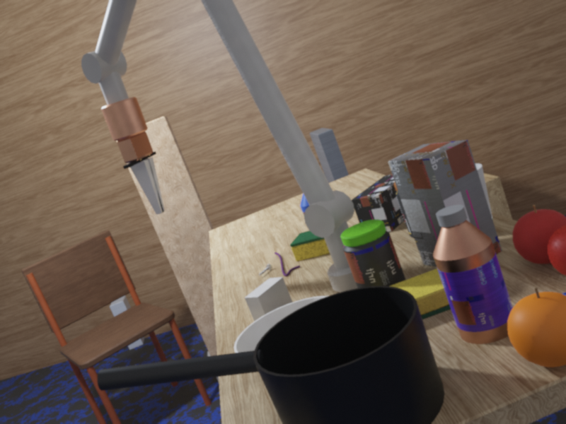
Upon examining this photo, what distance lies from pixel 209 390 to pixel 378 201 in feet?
6.403

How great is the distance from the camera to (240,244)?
1.478 meters

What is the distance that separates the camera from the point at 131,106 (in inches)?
43.29

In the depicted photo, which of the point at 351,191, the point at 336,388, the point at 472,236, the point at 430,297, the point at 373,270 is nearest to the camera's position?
the point at 336,388

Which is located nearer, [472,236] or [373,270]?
[472,236]

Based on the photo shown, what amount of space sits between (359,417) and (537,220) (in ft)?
1.233

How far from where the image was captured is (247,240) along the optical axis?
1490 millimetres

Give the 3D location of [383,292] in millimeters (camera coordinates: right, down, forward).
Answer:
(108, 86, 641)

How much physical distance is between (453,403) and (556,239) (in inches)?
9.83

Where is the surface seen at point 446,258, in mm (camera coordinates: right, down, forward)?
(173, 50, 629)

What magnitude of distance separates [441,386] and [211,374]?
226mm

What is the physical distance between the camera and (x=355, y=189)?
159.9cm

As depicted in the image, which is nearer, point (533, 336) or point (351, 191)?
point (533, 336)

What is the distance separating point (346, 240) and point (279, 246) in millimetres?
517

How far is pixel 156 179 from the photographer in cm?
116.0

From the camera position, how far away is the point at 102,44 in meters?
1.050

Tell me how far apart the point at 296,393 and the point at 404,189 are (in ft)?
1.414

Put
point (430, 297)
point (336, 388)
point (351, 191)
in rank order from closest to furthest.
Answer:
point (336, 388), point (430, 297), point (351, 191)

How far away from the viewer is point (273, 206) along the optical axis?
70.17 inches

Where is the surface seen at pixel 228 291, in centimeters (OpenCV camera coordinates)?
(-10.6, 15.4, 115.2)

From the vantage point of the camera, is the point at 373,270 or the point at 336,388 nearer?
the point at 336,388

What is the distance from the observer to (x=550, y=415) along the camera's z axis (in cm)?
179.2

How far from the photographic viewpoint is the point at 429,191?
32.49 inches
